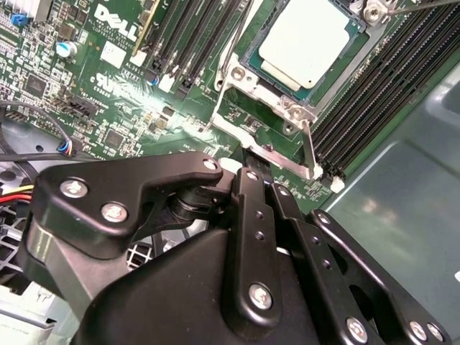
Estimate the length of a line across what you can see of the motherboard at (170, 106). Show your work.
Real size ~ 25.7 cm
Endpoints: (37, 106), (415, 106)
Size in pixels = 415 - 37 = 378 px
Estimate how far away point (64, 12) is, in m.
0.164
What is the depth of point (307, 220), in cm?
12.4
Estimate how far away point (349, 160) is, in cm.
20.6
